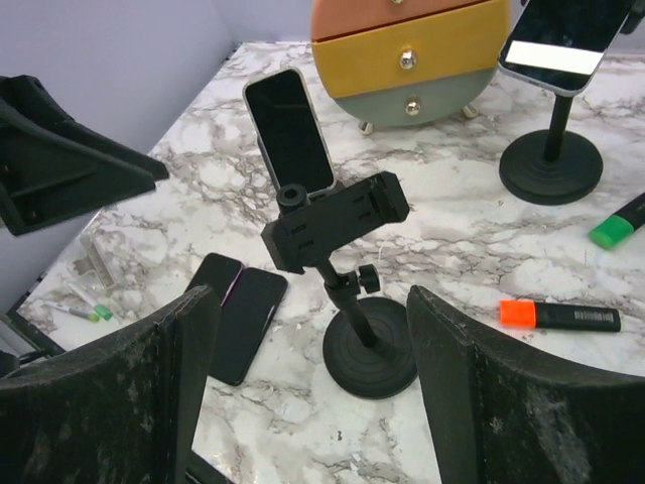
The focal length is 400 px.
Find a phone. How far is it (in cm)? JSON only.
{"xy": [278, 103], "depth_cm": 46.5}
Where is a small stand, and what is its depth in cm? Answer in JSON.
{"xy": [551, 166], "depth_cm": 46.6}
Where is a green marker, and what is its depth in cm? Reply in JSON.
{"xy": [628, 219], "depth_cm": 41.1}
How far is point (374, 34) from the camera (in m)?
0.454
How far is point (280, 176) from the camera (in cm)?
49.8
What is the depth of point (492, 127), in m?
0.550
